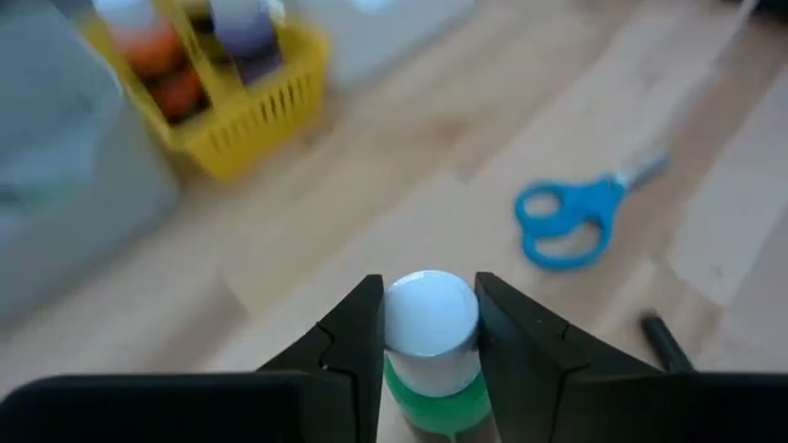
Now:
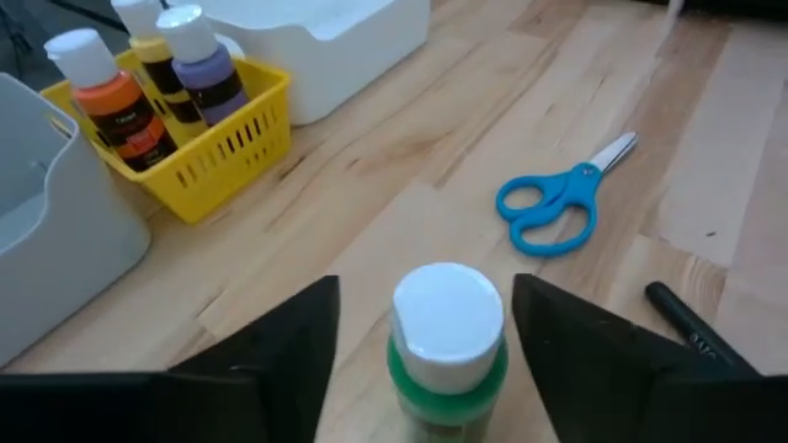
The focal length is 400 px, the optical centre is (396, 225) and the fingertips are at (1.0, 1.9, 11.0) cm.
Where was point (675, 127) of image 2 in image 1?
[710, 150]
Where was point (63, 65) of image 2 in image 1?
[107, 14]
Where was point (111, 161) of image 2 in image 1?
[148, 114]
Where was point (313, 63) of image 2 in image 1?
[351, 27]
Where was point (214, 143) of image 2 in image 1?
[248, 108]
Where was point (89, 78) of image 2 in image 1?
[131, 29]
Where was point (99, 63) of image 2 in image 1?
[142, 16]
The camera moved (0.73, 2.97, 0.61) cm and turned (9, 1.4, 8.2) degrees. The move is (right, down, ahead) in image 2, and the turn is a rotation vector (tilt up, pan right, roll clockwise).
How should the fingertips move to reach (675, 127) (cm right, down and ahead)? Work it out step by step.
Same point in image 1: (710, 150)
Lens distortion: small
With the camera's turn undone = (710, 150) rotated by (-9, -1.4, -8.2) degrees = (678, 173)
Parallax in y = 173 − 127 = 46 px
Pixels from centre = 173 − 225 = -52 px
Depth = (focal length × move down − pixels from centre × move ahead) ÷ parallax = (400 × 2.97 − (-52) × 0.61) ÷ 46 = (1188 − (-31.72)) ÷ 46 = 1219.72 ÷ 46 = 26.5 cm
Right of the camera ≈ 18.7 cm
Down from the camera ≈ -6.6 cm
Offset = (right, down, depth) − fingertips = (18.7, -6.6, 26.5) − (1.0, 1.9, 11.0) = (17.7, -8.5, 15.5) cm
Between the fingers? no
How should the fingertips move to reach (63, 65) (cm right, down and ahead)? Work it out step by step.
Same point in image 1: (107, 14)
Lens distortion: small
With the camera's turn undone = (107, 14) rotated by (-9, -1.4, -8.2) degrees = (88, 127)
Parallax in y = 127 − 65 = 62 px
Pixels from centre = 127 − 225 = -98 px
Depth = (focal length × move down − pixels from centre × move ahead) ÷ parallax = (400 × 2.97 − (-98) × 0.61) ÷ 62 = (1188 − (-59.78)) ÷ 62 = 1247.78 ÷ 62 = 20.1 cm
Right of the camera ≈ -17.0 cm
Down from the camera ≈ -8.2 cm
Offset = (right, down, depth) − fingertips = (-17.0, -8.2, 20.1) − (1.0, 1.9, 11.0) = (-18.0, -10.1, 9.1) cm
Between the fingers? no
